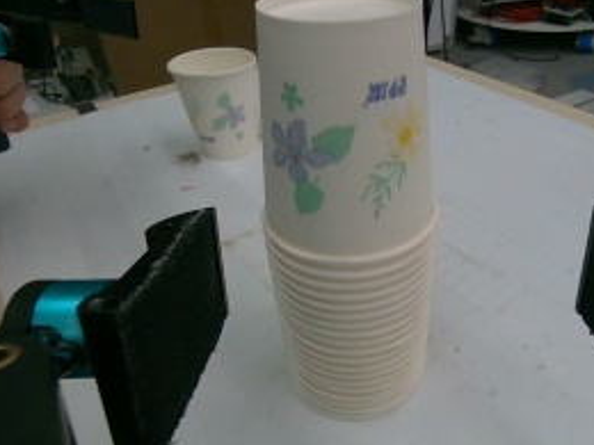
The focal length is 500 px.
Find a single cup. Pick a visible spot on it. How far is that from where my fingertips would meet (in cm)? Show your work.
Where the fingertips would meet: at (402, 293), depth ≈ 11.2 cm
Single cup: at (215, 101), depth ≈ 41.1 cm
Ahead = object depth - fingertip depth = 41.1 - 11.2 = 29.9 cm
Right of the fingertips ≈ -13.1 cm
Down from the fingertips ≈ -14.1 cm
Total distance = √(ahead² + right² + down²) = √(29.9² + (-13.1)² + (-14.1)²) = 35.6 cm
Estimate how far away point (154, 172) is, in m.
0.44
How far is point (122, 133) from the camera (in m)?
0.50
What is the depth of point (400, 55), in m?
0.15
